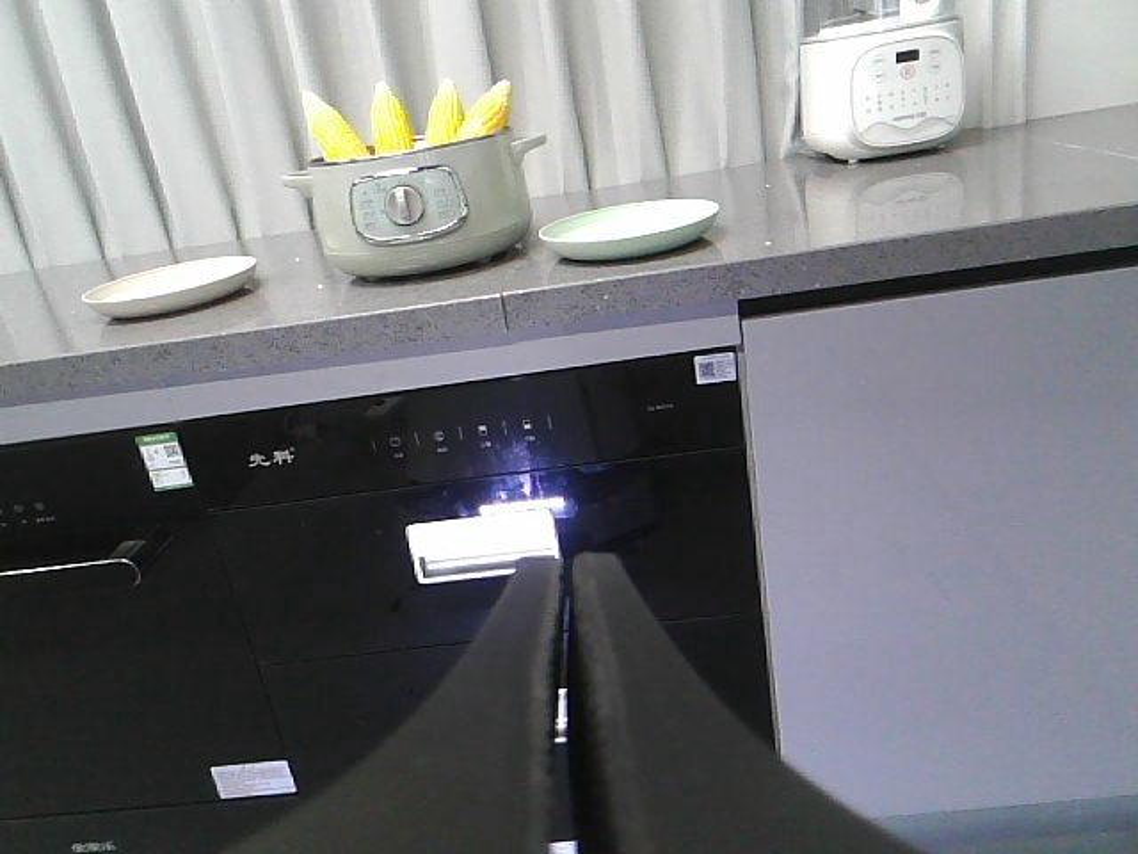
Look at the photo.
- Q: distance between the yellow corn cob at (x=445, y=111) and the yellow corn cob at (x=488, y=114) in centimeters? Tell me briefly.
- It's about 8.9 centimeters.
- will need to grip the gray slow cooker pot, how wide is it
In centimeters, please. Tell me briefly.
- Close to 12.4 centimeters.
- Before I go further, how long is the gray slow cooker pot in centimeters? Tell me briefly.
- 23.7 centimeters.
